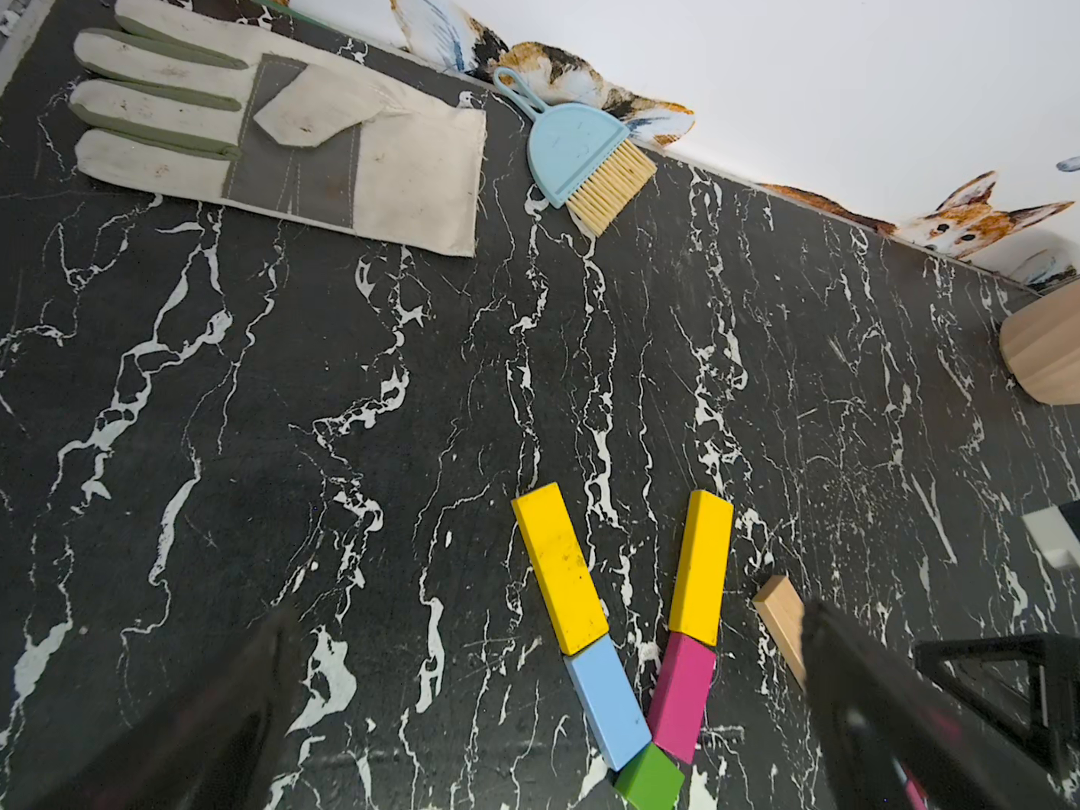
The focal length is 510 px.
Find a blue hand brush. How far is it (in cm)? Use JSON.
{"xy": [589, 169], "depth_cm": 44.2}
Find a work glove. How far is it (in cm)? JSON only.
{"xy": [227, 114], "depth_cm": 33.5}
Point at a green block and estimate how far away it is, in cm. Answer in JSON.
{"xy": [650, 779], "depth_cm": 29.0}
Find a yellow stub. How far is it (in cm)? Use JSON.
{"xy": [543, 518], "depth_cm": 31.9}
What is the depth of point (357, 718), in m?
0.263
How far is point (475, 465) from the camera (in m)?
0.328
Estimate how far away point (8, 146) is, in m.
0.289
